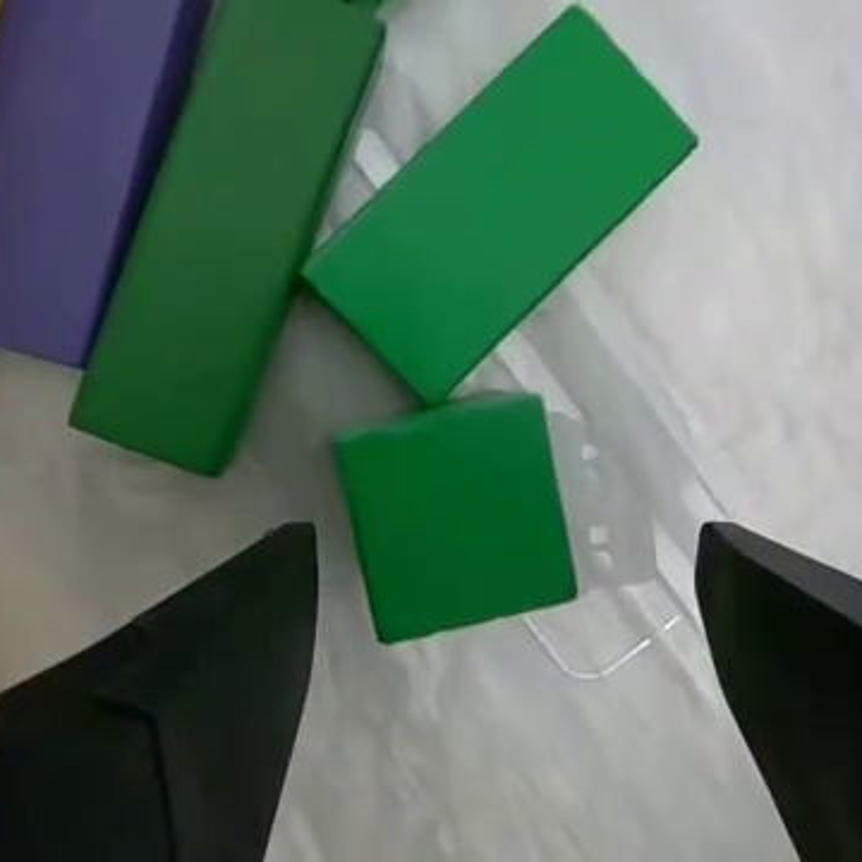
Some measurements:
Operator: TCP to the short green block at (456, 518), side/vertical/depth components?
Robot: Left 0.6 centimeters, then up 0.1 centimeters, then forward 1.2 centimeters.
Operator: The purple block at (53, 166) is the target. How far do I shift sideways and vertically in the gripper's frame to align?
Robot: Left 6.9 centimeters, then up 5.2 centimeters.
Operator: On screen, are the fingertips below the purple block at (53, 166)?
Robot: Yes.
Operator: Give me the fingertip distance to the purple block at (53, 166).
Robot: Around 9.3 centimeters.
